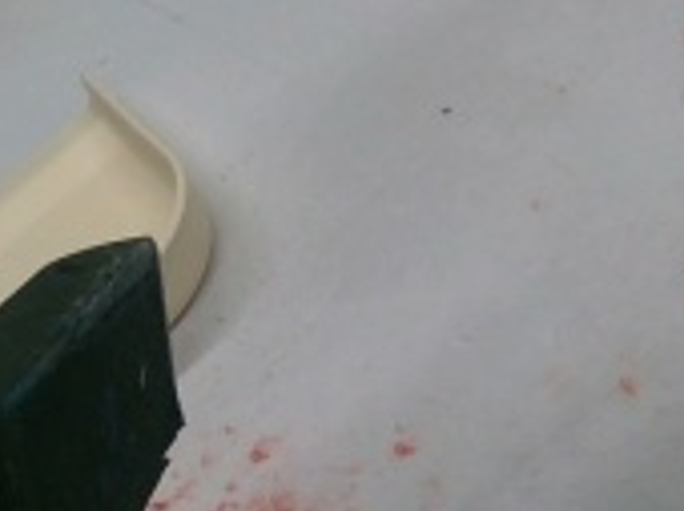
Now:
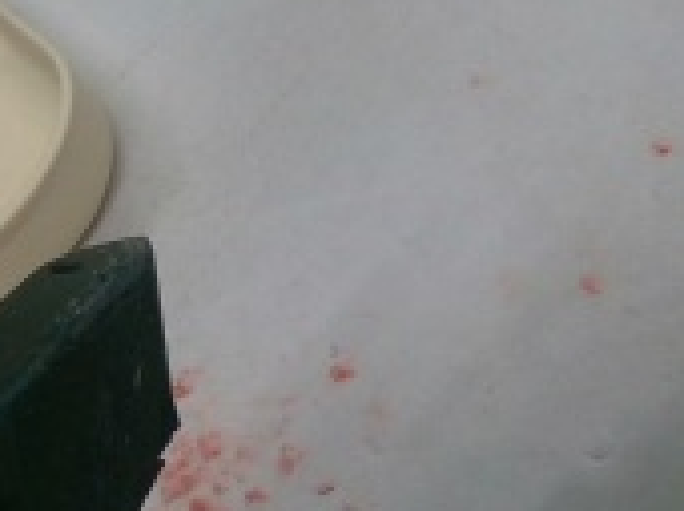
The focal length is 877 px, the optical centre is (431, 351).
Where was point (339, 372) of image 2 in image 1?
[403, 448]
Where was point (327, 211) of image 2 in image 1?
[399, 307]
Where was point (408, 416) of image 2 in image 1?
[461, 490]
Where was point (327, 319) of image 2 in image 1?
[394, 401]
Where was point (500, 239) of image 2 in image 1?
[551, 341]
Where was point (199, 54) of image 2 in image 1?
[292, 164]
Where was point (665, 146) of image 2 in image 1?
out of view
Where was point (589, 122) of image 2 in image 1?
[633, 246]
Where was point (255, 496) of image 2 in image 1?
out of view
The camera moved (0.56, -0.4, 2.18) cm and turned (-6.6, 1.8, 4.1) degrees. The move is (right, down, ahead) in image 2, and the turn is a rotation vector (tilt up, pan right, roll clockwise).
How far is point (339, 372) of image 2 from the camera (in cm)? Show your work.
In image 1: (403, 448)
Lens distortion: small
Without the rotation = (403, 448) rotated by (6.6, -1.8, -4.1) degrees = (379, 349)
Parallax in x = 379 − 339 = 40 px
Pixels from centre = 379 − 431 = -52 px
Depth = (focal length × move right − pixels from centre × move ahead) ÷ parallax = (877 × 0.56 − (-52) × 2.18) ÷ 40 = (491.12 − (-113.36)) ÷ 40 = 604.48 ÷ 40 = 15.1 cm
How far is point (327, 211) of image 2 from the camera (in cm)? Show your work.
In image 1: (399, 307)
Lens distortion: small
Without the rotation = (399, 307) rotated by (6.6, -1.8, -4.1) degrees = (364, 208)
Parallax in x = 364 − 327 = 37 px
Pixels from centre = 364 − 431 = -67 px
Depth = (focal length × move right − pixels from centre × move ahead) ÷ parallax = (877 × 0.56 − (-67) × 2.18) ÷ 37 = (491.12 − (-146.06)) ÷ 37 = 637.18 ÷ 37 = 17.2 cm
